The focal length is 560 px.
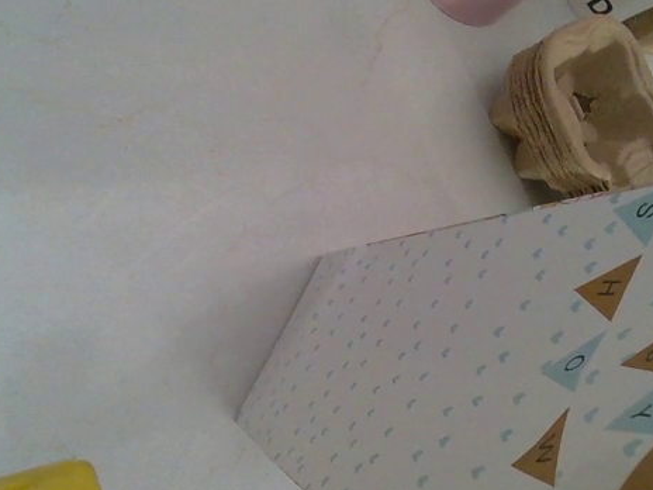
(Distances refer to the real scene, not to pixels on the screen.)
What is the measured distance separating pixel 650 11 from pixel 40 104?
0.482 meters

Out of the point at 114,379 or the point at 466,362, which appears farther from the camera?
the point at 114,379

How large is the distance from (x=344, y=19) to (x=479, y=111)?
0.395 ft

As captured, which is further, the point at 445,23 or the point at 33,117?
the point at 445,23

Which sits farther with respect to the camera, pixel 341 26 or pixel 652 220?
pixel 341 26

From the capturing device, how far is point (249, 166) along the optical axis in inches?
13.10

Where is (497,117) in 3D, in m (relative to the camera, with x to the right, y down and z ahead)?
(0.125, -0.093, 0.406)

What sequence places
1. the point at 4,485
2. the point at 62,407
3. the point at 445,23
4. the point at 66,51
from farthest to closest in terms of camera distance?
1. the point at 445,23
2. the point at 66,51
3. the point at 62,407
4. the point at 4,485

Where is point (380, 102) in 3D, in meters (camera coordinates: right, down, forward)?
(0.037, -0.096, 0.380)

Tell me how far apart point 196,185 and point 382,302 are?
0.155 meters

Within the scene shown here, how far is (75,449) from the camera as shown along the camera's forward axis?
269mm

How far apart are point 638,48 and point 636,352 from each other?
0.368m

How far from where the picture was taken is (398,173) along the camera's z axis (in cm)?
37.6

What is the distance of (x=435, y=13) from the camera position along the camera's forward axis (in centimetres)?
41.3

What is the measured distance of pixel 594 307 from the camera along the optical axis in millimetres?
109

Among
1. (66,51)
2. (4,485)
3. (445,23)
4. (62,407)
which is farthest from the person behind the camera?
(445,23)

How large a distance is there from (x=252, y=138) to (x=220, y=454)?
182 mm

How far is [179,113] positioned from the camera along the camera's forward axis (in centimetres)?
32.0

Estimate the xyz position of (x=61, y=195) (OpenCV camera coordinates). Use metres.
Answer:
(-0.135, -0.025, 0.287)

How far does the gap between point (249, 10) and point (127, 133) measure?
11.2 cm

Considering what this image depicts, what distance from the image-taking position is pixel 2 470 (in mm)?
255

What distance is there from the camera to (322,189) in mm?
351

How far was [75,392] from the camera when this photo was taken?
27.3 centimetres
